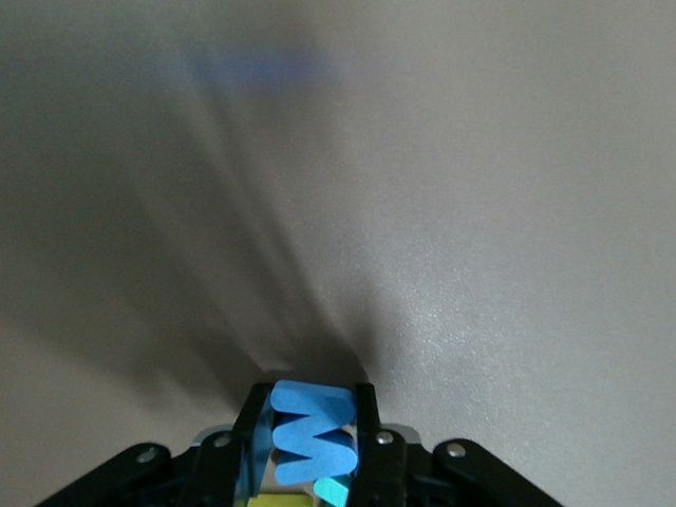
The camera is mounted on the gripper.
### How far does the camera sit from the teal letter near 336,490?
15.3 centimeters

### How far does the camera sit from point 361,434?
12.2 centimeters

### How far does the camera sit from point 165,145?
14.4 centimeters

### How far does the camera sit from point 561,224?
15.6 centimeters

### How far does the camera sit from point 510,338?
16.0 centimeters

### How far does the camera sit from point 470,344?
15.9 centimeters

### Give the 3D distance separating the teal letter near 336,490 and point 440,74.
15.9 centimeters

### Point 510,338 is how far from point 561,224?
4.8 centimeters

